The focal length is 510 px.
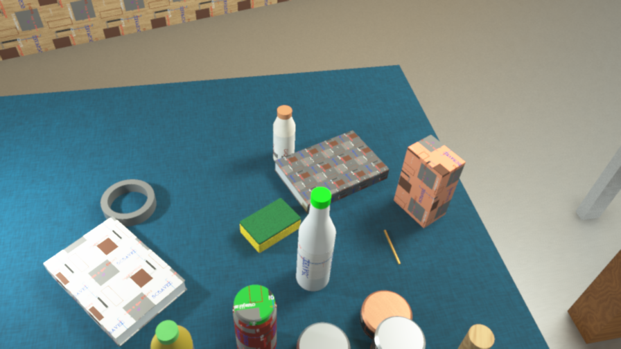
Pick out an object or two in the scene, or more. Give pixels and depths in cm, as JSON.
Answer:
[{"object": "bottle", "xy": [283, 133], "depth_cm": 105.4}, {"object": "book", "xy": [331, 168], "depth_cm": 108.3}, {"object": "box", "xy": [427, 180], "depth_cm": 94.9}, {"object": "jar", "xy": [255, 318], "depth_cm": 72.4}]

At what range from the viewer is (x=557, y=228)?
6.854ft

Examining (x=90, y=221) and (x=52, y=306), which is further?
(x=90, y=221)

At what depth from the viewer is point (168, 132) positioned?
1173 millimetres

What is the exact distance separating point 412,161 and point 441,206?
11.6cm

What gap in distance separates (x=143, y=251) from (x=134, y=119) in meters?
0.399

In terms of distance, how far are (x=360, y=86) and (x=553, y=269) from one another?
1170 millimetres

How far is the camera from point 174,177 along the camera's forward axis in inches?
42.59

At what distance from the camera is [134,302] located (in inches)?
33.51

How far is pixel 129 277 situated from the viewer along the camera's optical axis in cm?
88.3

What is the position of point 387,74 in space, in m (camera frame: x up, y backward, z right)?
(0.266, -1.367, 0.205)

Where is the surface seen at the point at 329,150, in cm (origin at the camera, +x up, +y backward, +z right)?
(5.2, -111.9, 4.1)

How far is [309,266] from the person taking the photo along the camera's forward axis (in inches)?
33.89

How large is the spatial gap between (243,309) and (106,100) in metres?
0.741

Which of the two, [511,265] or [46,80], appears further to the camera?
[46,80]

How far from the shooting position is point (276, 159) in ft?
3.670

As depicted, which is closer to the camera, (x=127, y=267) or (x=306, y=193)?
(x=127, y=267)

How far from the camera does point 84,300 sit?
33.46 inches
